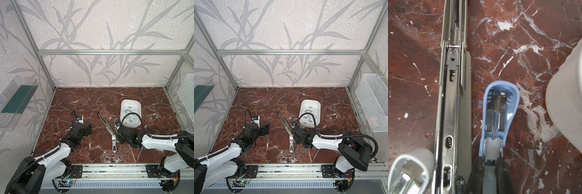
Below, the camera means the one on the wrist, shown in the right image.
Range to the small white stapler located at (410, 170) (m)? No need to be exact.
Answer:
0.08 metres.
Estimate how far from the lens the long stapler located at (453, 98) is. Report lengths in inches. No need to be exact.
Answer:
4 inches.
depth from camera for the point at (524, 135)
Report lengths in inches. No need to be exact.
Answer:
5 inches.
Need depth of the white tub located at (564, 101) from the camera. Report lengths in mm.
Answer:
99 millimetres.
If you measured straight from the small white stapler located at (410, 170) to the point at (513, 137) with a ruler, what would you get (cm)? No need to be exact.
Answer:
9 centimetres.
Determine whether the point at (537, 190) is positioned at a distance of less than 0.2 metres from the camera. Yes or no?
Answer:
Yes.
